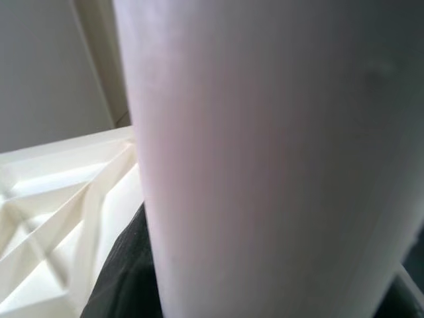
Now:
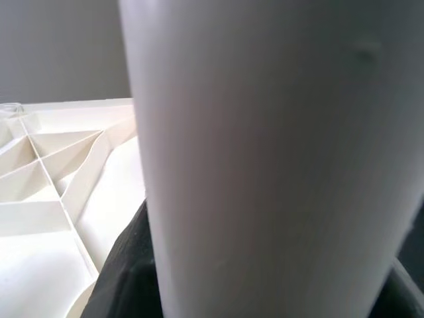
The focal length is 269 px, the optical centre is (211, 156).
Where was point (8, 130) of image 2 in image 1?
out of view
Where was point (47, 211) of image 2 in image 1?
[51, 302]
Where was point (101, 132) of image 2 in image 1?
[90, 183]
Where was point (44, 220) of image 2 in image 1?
[49, 316]
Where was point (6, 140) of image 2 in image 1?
out of view
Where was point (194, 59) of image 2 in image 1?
out of view
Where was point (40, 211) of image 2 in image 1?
[43, 303]
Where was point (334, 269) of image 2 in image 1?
out of view
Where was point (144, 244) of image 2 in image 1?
on the gripper
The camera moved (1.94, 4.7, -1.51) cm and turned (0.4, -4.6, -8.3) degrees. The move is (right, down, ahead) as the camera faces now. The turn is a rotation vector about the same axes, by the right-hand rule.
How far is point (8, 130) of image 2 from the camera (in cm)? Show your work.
Same point in image 1: out of view, so can't triangulate
Depth ≈ 36.6 cm
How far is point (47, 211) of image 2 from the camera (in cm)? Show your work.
Same point in image 1: (51, 302)
Lens distortion: small
With the camera's turn undone = (51, 302) rotated by (-0.4, 4.6, 8.3) degrees = (60, 276)
Shift in y = 276 - 211 = 65 px
Pixels from centre = 276 - 156 = 120 px
Depth = (focal length · move down - pixels from centre · move ahead) / shift = (269 · 4.7 - 120 · (-1.51)) / 65 = (1264.3 - (-181.2)) / 65 = 1445.5 / 65 = 22.2 cm
